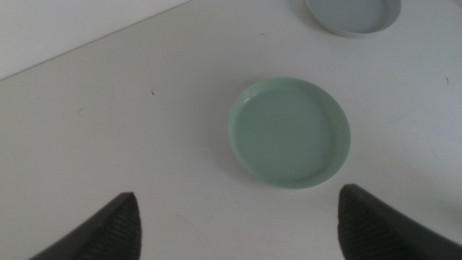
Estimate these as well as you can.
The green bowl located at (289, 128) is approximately 19 cm in width.
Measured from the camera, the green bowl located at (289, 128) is 53 cm away.
